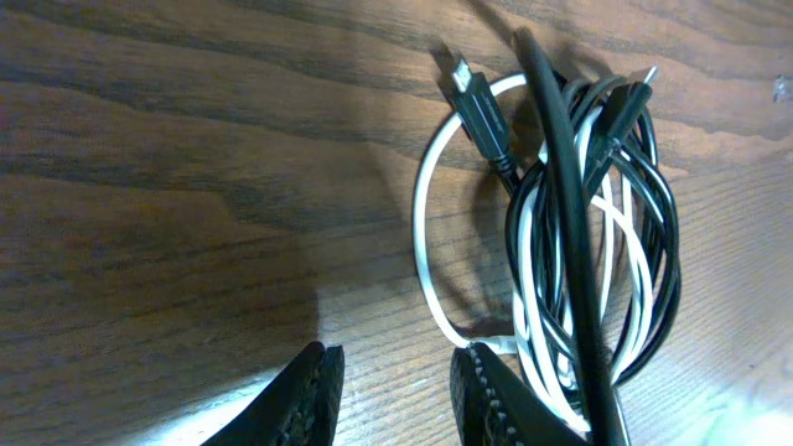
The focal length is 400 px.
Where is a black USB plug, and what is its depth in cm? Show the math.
Position in the image: (477, 109)
Endpoints: (468, 134), (503, 118)
Apparent size = √((503 - 468)² + (134 - 118)²) = 38 px
True size ≈ 1.0 cm
Distance from the camera = focal length · true size / apparent size = 400 · 1.0 / 38 = 10.5 cm
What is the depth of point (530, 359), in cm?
12.4
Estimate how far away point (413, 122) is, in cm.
10.7
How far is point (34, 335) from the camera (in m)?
0.072
